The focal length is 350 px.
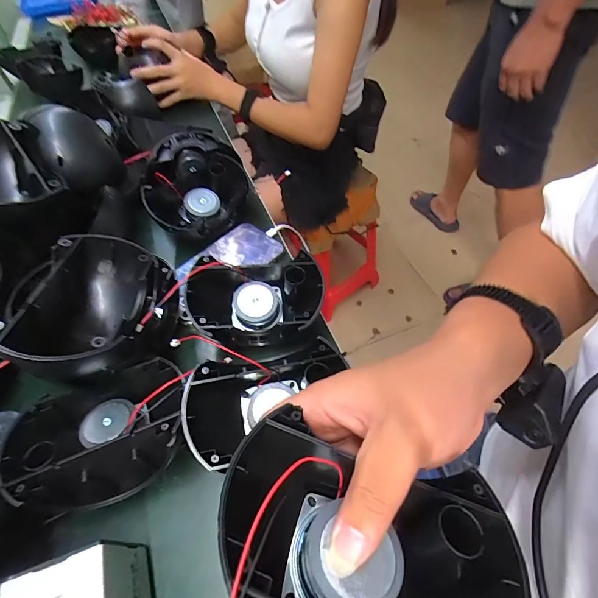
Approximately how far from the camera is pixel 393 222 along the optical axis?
1.533 metres

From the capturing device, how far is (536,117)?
0.996 meters

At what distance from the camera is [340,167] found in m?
0.840

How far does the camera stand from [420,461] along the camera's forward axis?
0.157 m

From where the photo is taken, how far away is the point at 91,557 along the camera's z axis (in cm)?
21.0

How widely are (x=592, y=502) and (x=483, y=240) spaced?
3.906ft

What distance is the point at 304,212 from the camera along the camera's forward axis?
0.879 meters

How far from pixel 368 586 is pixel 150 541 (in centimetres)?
21.1

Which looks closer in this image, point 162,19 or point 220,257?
point 220,257

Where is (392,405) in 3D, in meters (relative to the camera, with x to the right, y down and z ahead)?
(0.046, 0.052, 0.170)

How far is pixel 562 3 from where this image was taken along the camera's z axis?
59.7 cm

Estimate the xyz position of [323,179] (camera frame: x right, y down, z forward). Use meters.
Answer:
(0.058, -0.291, 0.848)

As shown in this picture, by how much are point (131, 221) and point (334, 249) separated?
97.6 centimetres

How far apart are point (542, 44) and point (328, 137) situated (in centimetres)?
43.8

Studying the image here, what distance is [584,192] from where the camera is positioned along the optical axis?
0.858ft

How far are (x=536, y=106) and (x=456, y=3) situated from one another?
1225 mm

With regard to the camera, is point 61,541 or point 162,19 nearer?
point 61,541

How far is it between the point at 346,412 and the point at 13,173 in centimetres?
41.7

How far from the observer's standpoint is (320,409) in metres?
0.197

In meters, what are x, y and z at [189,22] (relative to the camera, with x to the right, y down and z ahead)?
(-0.351, -0.882, 1.115)

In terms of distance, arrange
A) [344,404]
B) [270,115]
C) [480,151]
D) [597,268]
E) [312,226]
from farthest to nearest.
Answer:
[480,151] → [312,226] → [270,115] → [597,268] → [344,404]

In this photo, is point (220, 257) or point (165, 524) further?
point (220, 257)

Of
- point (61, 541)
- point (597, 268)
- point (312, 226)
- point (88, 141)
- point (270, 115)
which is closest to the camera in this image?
point (597, 268)
